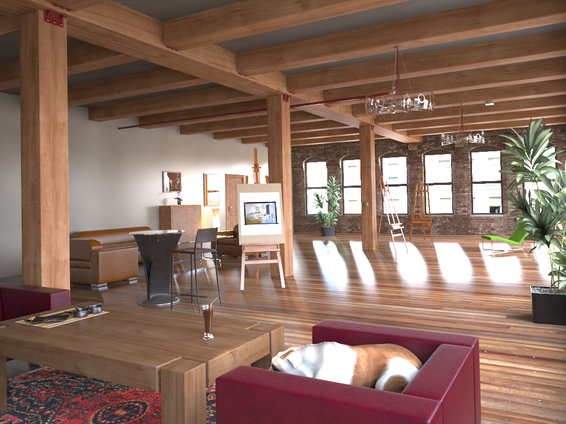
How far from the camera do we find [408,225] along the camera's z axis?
1644cm

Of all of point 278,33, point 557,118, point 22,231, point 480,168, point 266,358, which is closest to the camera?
point 266,358

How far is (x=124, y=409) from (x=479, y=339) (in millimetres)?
3098

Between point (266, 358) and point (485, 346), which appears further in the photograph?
point (485, 346)

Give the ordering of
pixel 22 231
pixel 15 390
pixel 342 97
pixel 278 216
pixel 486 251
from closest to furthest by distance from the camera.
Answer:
pixel 15 390
pixel 22 231
pixel 278 216
pixel 342 97
pixel 486 251

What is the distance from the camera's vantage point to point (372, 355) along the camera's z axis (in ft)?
7.45

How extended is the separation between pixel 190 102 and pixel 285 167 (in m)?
2.36

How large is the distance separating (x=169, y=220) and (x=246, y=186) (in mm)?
5269

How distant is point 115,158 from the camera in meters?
11.3

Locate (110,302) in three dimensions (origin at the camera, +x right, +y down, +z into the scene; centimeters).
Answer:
(-227, 149, 643)

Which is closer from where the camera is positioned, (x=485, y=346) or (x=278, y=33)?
(x=485, y=346)

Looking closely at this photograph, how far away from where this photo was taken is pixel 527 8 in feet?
16.7

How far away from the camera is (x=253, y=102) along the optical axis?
10.3 metres

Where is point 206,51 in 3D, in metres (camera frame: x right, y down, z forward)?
(-0.98, -1.79, 6.35)

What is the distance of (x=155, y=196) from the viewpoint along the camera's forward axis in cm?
1233

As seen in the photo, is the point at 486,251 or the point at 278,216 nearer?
the point at 278,216

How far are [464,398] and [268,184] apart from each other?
5.70 meters

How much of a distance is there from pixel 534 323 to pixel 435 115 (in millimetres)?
7113

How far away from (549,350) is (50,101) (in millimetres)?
4884

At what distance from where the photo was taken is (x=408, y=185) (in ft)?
54.1

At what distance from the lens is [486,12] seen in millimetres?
5288

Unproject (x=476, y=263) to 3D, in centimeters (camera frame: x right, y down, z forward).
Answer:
(372, 142, 944)

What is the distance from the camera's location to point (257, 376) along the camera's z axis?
199cm
